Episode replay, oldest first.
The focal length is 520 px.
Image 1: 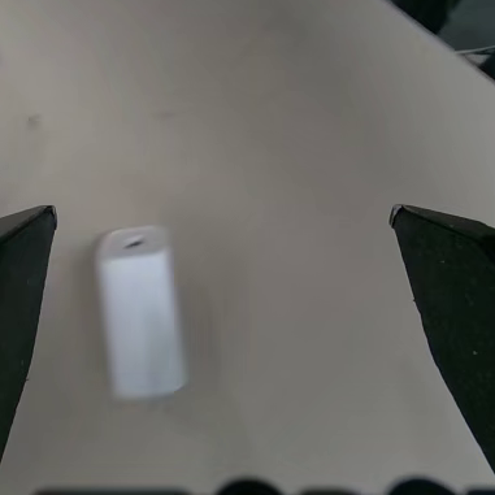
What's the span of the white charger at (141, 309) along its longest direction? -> Around 2 in
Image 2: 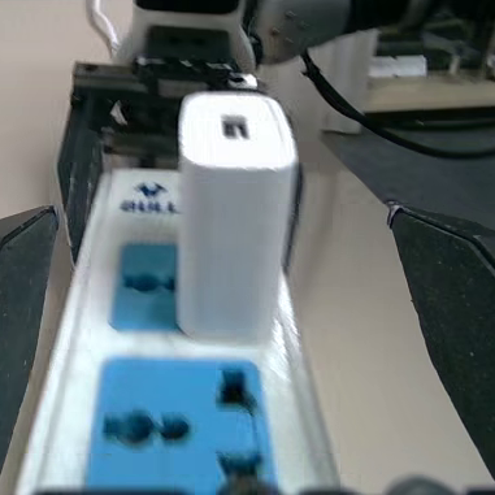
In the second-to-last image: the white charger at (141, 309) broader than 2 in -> No
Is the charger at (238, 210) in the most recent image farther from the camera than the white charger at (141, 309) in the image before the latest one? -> No
